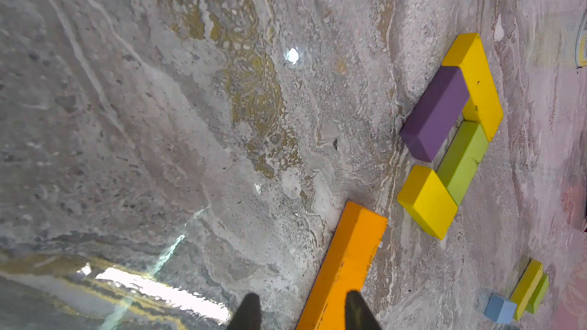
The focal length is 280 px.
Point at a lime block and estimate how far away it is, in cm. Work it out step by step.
Position in the image: (462, 159)
Edges: (447, 190), (479, 124)
Span in pixels = sqrt((479 - 447)^2 + (190 - 124)^2) = 73 px
Actual span: about 5.9 cm
Distance = focal length * actual span / span in pixels = 280 * 5.9 / 73 = 22.6 cm
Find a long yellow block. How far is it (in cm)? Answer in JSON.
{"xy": [476, 81], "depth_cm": 21.3}
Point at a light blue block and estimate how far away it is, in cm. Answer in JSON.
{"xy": [499, 308], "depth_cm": 35.6}
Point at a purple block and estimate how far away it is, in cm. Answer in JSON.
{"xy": [435, 113], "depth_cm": 18.9}
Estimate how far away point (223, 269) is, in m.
0.14
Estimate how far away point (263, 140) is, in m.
0.14
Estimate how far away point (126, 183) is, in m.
0.11
